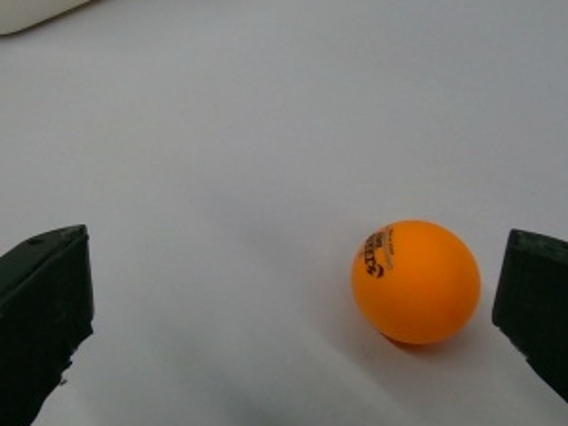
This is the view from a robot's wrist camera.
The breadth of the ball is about 3.8 cm.
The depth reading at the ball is 12.0 cm.
